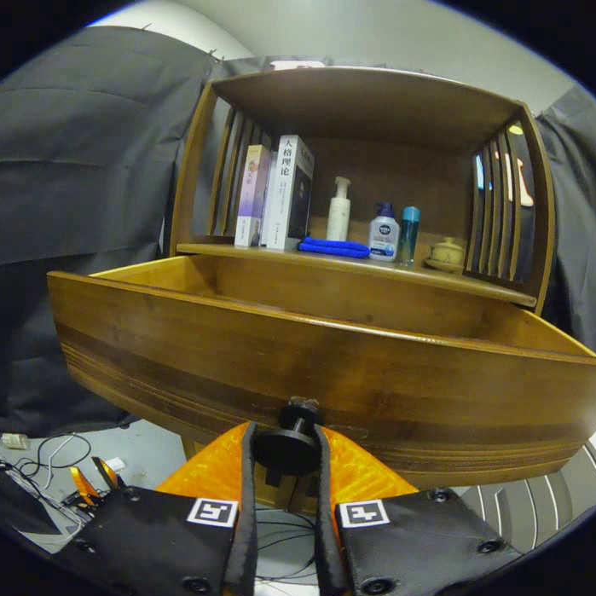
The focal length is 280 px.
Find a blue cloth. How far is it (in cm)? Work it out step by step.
Location: (335, 248)
Edge pixels: (300, 243), (370, 252)
Apparent size = √((370 - 300)² + (252 - 243)²) = 71 px
Physical size ≈ 13.5 cm
Depth = focal length · physical size / apparent size = 280 · 13.5 / 71 = 53.2 cm
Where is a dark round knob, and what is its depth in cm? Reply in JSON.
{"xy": [292, 442], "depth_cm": 12.6}
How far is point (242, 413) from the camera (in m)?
0.179
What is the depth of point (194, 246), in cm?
40.5
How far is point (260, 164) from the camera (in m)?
0.464
